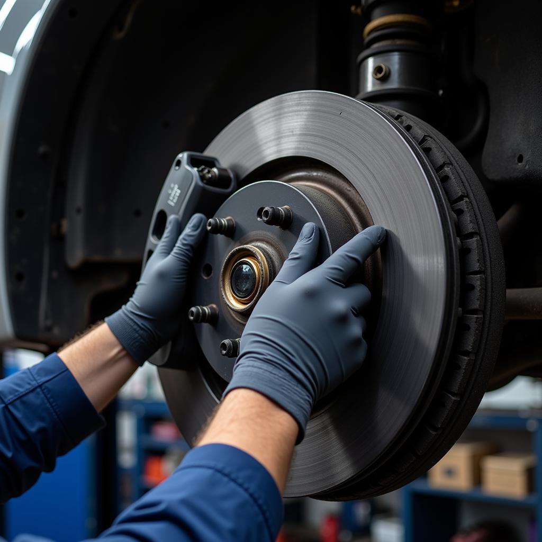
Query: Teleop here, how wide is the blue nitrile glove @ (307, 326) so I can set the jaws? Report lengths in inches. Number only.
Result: 4.4
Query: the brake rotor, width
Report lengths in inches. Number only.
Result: 15.1
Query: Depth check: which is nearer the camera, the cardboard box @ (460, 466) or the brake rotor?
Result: brake rotor
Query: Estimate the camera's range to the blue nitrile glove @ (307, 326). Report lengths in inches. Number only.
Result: 35.9
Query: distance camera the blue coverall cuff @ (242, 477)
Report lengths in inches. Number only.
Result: 31.7
